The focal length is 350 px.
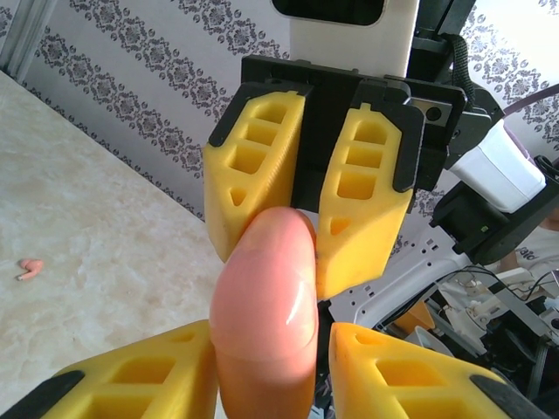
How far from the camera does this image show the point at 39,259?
430mm

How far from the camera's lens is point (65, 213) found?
513 millimetres

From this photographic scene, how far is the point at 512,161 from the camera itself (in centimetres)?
33.2

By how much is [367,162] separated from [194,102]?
0.681 metres

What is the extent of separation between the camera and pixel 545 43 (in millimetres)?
617

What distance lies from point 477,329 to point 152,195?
127.0 centimetres

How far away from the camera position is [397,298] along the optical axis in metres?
0.471

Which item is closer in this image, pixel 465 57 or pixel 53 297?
pixel 465 57

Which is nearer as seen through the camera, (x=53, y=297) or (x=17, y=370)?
(x=17, y=370)

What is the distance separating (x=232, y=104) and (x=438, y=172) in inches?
3.68

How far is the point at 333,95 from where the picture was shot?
5.63 inches

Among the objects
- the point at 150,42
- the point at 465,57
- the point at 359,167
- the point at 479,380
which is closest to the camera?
the point at 479,380

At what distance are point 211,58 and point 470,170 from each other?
1.802 feet

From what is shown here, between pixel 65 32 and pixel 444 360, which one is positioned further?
pixel 65 32

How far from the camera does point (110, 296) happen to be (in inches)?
18.09

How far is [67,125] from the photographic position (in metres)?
0.679

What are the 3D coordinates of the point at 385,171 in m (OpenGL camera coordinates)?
(0.034, 0.012, -0.105)

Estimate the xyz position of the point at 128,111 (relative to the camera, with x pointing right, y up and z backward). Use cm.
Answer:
(-31.7, 22.2, -74.9)

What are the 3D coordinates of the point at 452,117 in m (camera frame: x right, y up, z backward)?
(0.075, 0.040, -0.143)

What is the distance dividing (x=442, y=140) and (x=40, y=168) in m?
0.600

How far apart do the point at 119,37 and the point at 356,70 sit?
2.332 ft

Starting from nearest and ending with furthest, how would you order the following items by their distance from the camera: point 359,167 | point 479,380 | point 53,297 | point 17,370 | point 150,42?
point 479,380 → point 359,167 → point 17,370 → point 53,297 → point 150,42

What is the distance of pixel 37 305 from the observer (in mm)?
388
